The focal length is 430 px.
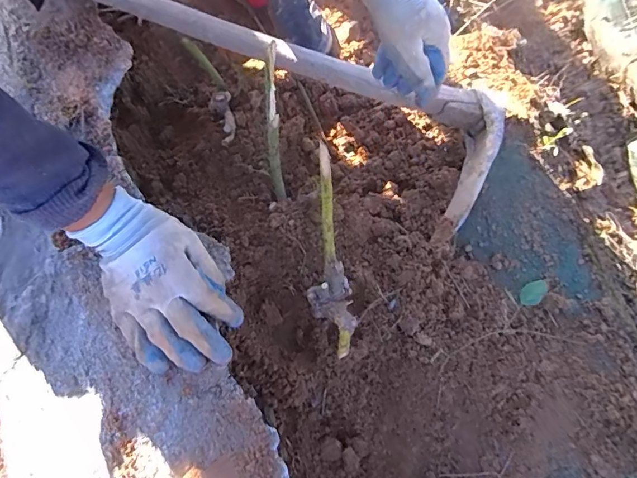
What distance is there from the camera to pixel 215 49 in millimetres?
607

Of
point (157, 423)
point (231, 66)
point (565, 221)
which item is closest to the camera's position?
point (157, 423)

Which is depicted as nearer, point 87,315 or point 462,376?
point 87,315

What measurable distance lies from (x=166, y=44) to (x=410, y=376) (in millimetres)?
536

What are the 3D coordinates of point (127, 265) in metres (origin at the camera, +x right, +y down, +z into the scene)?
(-0.162, 0.023, 0.369)

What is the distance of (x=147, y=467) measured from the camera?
0.36 m

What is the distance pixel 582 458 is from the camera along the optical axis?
1.578 feet

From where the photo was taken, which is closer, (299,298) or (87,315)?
(87,315)

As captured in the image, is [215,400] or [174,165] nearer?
[215,400]

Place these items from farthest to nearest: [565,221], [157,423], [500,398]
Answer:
1. [565,221]
2. [500,398]
3. [157,423]

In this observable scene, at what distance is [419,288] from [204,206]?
0.900ft

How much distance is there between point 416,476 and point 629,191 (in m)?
1.07

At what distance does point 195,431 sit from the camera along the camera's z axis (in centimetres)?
36.8

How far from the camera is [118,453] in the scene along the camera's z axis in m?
0.37

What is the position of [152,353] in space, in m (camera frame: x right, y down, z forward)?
(-0.142, 0.098, 0.373)

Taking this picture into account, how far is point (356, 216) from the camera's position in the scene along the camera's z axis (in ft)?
1.73

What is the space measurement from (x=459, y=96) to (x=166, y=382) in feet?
1.45

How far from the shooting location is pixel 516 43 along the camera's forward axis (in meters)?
0.66

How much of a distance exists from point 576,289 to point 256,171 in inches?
16.46

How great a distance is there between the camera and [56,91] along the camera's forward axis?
470mm

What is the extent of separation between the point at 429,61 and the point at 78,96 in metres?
0.36

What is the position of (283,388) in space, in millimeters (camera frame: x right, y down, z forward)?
(-38, 164, 478)

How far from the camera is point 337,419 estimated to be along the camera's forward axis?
0.49 meters
